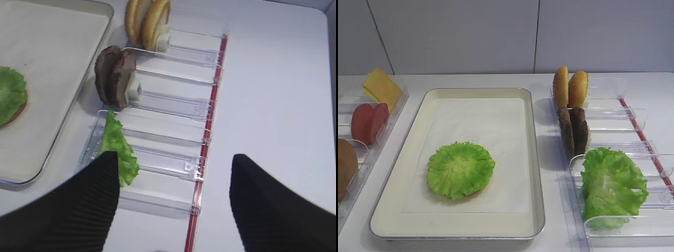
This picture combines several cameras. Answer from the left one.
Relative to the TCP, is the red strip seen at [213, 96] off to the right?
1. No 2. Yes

2

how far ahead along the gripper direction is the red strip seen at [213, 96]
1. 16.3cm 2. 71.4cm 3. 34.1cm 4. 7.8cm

3

